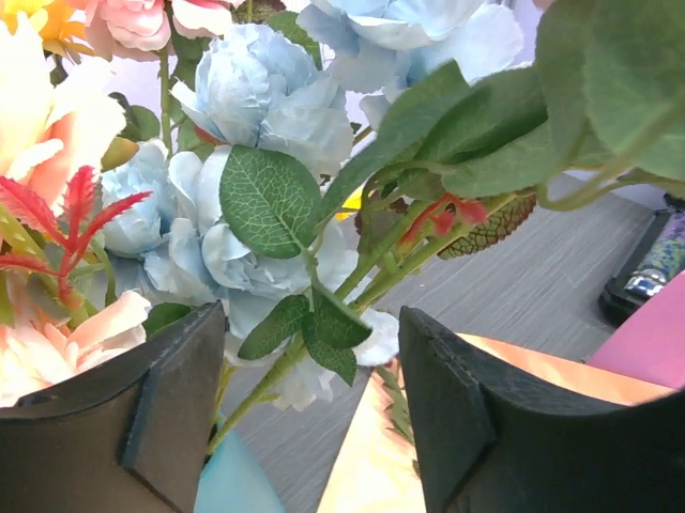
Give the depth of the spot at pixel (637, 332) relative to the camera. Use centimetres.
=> 42.2 cm
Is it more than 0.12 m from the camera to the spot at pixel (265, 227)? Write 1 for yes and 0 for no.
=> 1
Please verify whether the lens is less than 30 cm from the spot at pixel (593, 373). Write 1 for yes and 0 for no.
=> 0
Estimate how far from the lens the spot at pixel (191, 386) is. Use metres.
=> 0.111 m
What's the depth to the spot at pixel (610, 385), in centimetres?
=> 43.9 cm
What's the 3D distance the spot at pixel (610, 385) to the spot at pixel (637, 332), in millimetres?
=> 56 mm
